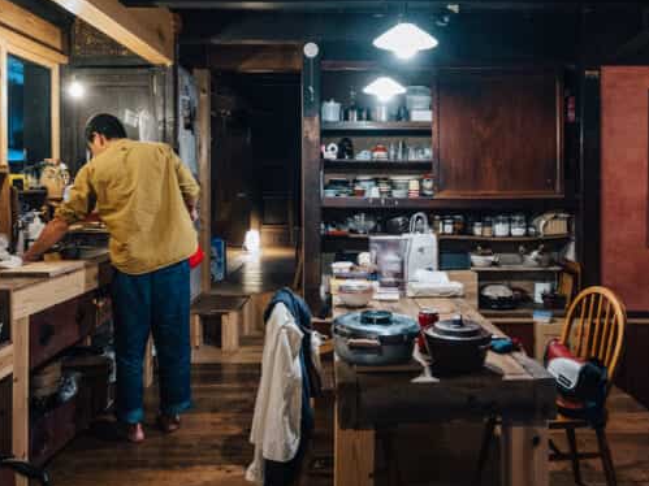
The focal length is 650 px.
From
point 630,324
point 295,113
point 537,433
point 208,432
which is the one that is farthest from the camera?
point 295,113

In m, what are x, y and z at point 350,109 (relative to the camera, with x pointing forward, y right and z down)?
(6.13, 0.27, -1.26)

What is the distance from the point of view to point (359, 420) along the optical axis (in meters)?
2.18

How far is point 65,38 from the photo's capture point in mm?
5854

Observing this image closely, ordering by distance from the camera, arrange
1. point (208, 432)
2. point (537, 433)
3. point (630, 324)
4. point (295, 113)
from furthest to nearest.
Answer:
1. point (295, 113)
2. point (630, 324)
3. point (208, 432)
4. point (537, 433)

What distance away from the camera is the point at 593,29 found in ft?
17.0

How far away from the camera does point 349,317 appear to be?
2.59 metres

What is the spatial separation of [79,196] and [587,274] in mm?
4061

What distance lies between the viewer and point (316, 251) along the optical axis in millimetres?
5904

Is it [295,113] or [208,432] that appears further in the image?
[295,113]

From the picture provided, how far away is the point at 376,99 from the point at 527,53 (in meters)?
1.46

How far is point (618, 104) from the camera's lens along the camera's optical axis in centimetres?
549

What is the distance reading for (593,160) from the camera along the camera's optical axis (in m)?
5.49

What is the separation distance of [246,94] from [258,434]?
9.54 m

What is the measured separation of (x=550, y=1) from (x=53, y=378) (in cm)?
390

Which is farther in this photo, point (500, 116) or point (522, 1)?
point (500, 116)

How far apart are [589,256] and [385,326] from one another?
3.79 m

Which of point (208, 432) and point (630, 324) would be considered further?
point (630, 324)

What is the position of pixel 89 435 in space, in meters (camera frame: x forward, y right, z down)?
(4.28, -1.38, 1.15)

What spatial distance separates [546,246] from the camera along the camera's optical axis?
6005mm

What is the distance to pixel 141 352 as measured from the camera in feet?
13.5

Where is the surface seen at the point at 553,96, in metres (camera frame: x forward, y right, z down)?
(5.60, 2.08, -1.33)

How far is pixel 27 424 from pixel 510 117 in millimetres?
4258
